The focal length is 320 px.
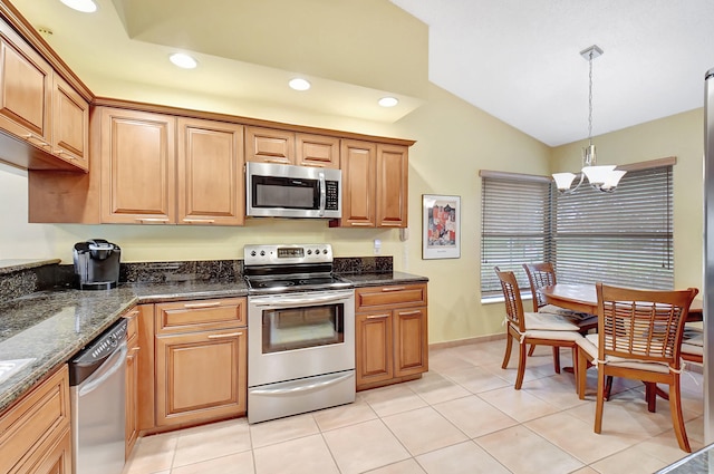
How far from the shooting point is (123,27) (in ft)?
6.15

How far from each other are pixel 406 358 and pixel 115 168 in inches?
106

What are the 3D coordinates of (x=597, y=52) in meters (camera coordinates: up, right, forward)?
(1.53, 1.99, 2.69)

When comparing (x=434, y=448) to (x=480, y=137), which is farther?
(x=480, y=137)

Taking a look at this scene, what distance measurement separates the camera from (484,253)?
4.04 metres

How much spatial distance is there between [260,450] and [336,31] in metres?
2.98

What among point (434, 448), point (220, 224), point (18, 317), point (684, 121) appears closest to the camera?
point (18, 317)

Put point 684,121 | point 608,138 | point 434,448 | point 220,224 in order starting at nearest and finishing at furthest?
point 434,448 < point 220,224 < point 684,121 < point 608,138

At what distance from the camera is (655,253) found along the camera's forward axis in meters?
3.38

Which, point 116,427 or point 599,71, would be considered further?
point 599,71

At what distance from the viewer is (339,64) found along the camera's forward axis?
251cm

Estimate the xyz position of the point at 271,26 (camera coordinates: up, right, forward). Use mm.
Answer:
(1498, -606, 2305)

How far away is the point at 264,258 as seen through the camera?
2.85m

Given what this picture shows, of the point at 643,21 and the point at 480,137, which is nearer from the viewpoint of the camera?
the point at 643,21

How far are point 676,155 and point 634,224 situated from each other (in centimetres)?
77

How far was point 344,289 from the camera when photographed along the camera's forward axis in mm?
2564

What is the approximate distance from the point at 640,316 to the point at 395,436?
68.2 inches

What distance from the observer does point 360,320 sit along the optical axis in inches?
105

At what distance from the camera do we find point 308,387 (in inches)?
94.3

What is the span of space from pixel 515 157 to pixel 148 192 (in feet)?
13.3

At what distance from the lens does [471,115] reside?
3902 millimetres

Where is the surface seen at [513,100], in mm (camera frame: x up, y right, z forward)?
(1522, 1752, 3627)

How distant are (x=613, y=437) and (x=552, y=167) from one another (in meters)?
3.36
